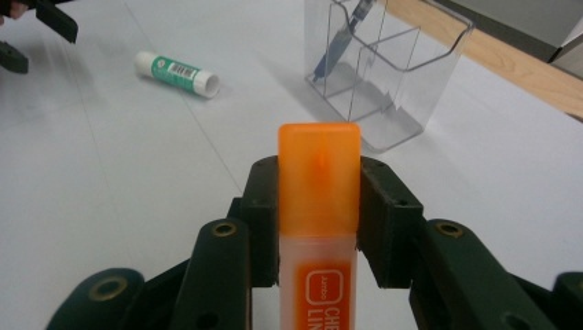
(1) What distance is pixel <326, 178> from the camera at?
Solution: About 9.1 centimeters.
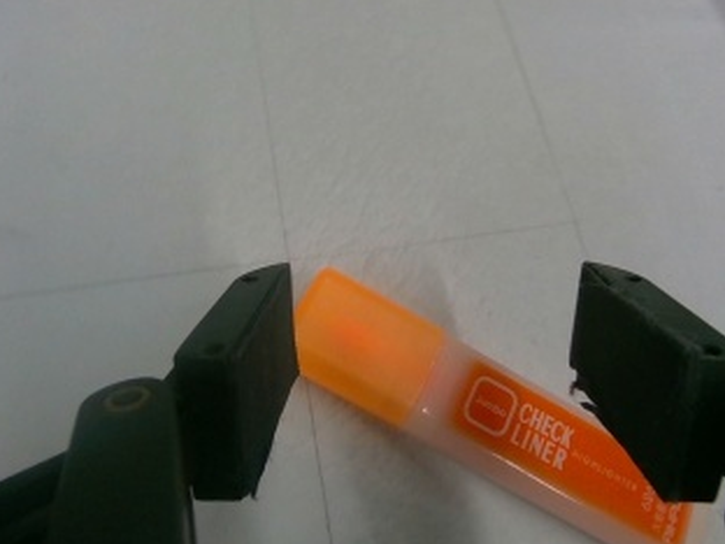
(2) What distance is pixel <15, 263> from the camera at?
Solution: About 13.8 centimeters.
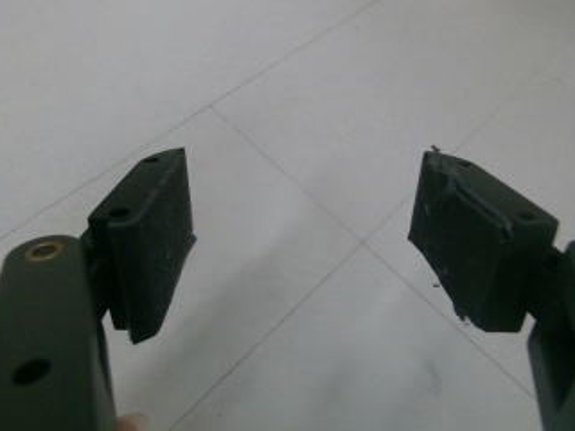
(3) What distance is pixel <511, 392> from the camera at?
Solution: About 13.1 centimeters.
